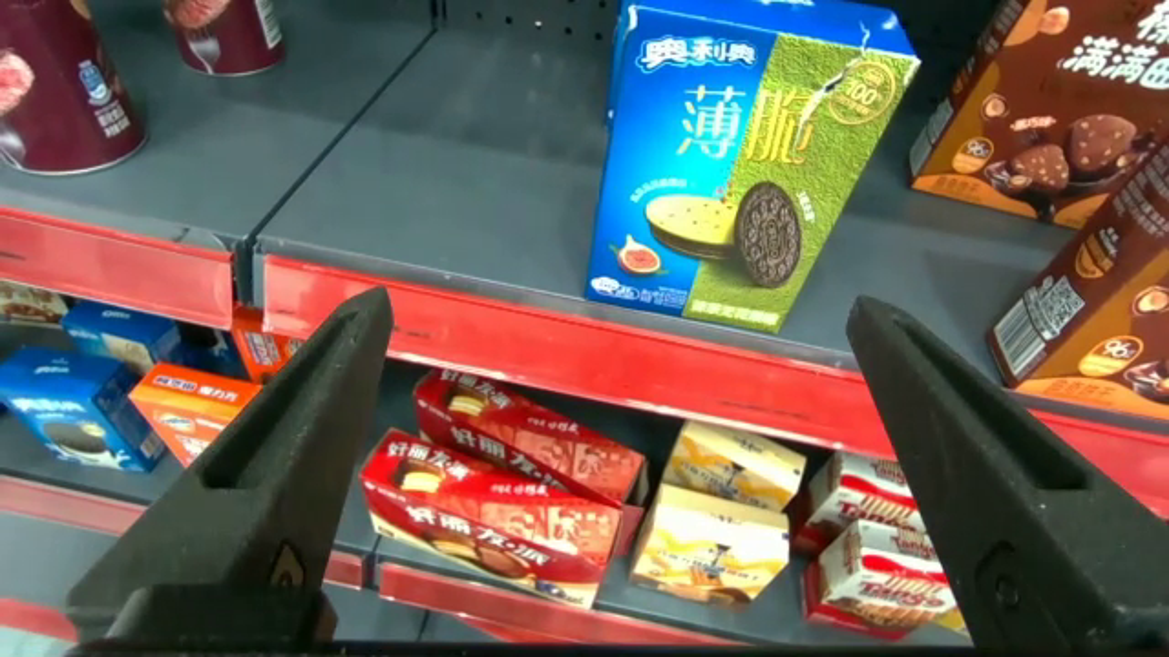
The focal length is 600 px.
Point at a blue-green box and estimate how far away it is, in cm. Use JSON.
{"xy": [749, 156], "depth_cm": 20.5}
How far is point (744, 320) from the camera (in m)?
0.258
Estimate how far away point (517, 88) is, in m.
0.401
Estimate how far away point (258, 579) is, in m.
0.069
